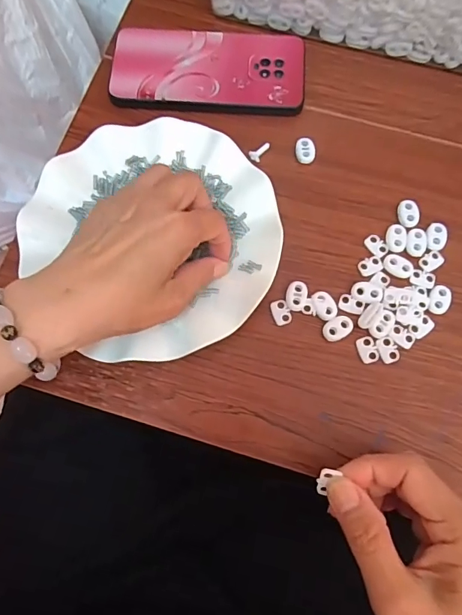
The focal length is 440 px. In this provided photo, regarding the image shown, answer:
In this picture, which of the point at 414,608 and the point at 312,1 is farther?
the point at 312,1

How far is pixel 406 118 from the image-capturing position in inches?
14.72

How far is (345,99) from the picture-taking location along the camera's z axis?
37.9cm

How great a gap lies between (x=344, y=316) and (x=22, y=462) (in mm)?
329

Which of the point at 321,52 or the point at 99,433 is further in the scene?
the point at 99,433

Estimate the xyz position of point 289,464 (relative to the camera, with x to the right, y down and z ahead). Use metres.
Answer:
(0.040, 0.107, 0.297)

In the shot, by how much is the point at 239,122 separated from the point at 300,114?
0.054 m

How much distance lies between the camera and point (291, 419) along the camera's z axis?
304 mm

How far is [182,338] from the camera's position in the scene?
29.8 centimetres

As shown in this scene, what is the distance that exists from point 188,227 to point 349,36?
0.882 ft

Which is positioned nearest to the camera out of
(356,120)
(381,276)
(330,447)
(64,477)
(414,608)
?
(414,608)

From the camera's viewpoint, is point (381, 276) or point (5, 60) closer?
point (381, 276)

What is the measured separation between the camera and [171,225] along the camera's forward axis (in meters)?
0.251

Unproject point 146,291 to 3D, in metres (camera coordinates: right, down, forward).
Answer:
(-0.049, -0.009, 0.251)

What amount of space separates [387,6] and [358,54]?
4.7 cm

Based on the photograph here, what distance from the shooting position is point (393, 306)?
323 millimetres

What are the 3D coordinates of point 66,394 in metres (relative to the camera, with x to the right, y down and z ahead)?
(-0.116, 0.061, 0.308)

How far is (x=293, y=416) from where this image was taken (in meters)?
0.305

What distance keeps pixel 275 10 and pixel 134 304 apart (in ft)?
1.003

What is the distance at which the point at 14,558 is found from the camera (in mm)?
389

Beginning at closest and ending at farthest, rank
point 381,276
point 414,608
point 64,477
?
point 414,608 < point 381,276 < point 64,477

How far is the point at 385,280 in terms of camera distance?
332 millimetres

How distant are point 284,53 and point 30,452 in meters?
0.435
